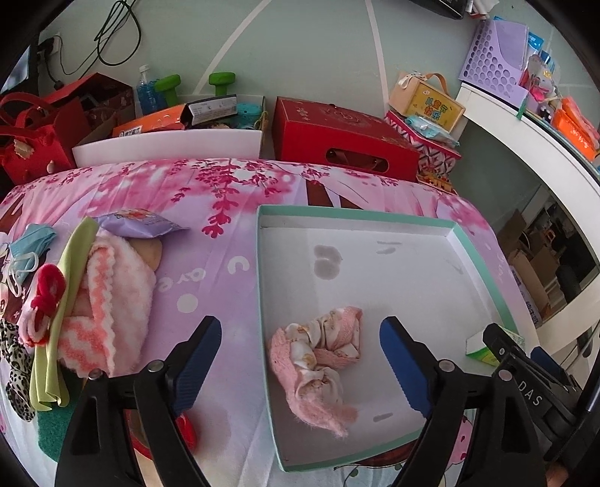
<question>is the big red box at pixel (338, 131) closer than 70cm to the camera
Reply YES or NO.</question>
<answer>YES.</answer>
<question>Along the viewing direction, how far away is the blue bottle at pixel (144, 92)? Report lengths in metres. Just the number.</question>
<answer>0.391</answer>
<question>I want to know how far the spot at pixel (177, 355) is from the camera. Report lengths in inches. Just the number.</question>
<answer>2.9</answer>
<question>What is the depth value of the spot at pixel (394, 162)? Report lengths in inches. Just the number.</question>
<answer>18.3</answer>
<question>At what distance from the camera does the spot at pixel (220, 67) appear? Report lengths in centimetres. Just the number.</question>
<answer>44.2</answer>
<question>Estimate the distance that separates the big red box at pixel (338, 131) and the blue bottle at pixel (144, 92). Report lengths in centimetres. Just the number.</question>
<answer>52.8</answer>
